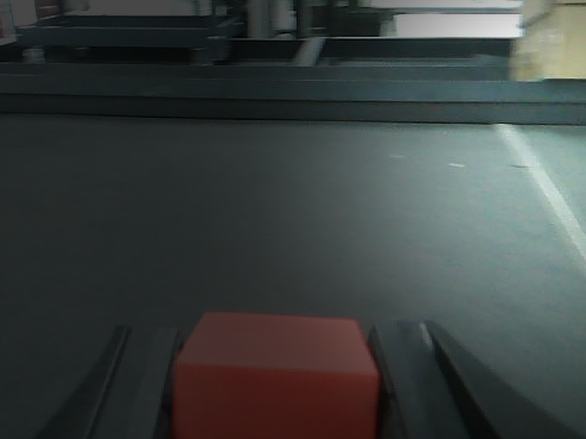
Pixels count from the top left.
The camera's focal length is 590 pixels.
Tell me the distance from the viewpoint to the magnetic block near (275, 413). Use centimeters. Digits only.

9.5

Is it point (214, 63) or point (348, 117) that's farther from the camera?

point (214, 63)

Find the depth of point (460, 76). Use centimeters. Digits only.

129.4

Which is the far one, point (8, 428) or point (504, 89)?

point (504, 89)

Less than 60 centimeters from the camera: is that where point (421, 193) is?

no

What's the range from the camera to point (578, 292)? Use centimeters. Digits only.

60.9

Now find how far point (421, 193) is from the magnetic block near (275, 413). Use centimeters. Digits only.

74.6

